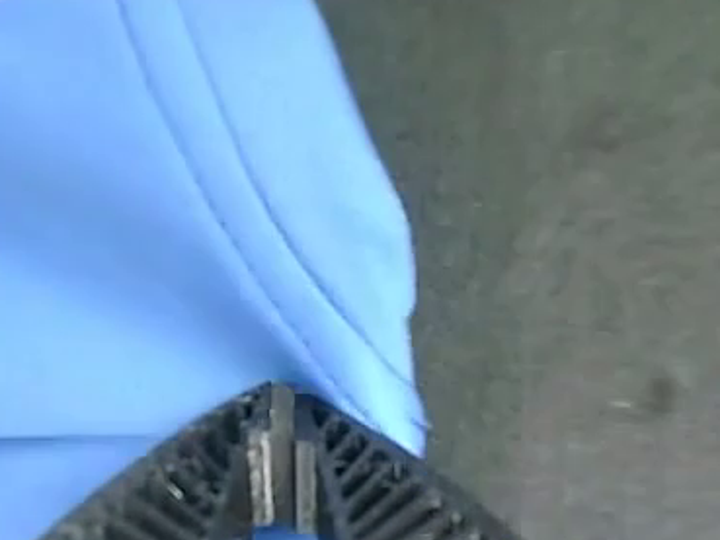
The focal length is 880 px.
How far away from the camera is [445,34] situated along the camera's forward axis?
0.444 feet

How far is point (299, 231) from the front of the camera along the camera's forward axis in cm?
12.9

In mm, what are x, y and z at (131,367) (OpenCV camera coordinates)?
(-34, 15, 132)

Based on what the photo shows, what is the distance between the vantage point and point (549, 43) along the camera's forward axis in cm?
13.6

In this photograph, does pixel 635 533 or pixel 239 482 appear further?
pixel 635 533

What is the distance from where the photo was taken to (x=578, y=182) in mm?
139

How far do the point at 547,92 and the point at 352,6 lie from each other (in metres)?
0.03

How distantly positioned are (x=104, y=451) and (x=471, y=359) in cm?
5.9

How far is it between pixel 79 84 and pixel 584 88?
0.07 metres

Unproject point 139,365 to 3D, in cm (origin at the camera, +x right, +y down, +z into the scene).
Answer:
(-3.3, 1.4, 13.2)

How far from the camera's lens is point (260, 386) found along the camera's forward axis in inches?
5.14

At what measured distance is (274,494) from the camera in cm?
12.2

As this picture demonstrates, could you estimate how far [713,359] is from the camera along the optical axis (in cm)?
14.4

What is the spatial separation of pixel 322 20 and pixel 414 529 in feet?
0.25

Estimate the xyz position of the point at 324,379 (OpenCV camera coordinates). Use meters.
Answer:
(-0.005, 0.016, 0.131)

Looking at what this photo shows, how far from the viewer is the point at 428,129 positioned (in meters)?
0.14

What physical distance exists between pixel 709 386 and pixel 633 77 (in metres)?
0.05

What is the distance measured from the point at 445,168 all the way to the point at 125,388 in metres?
0.06

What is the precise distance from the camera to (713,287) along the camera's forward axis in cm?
14.2
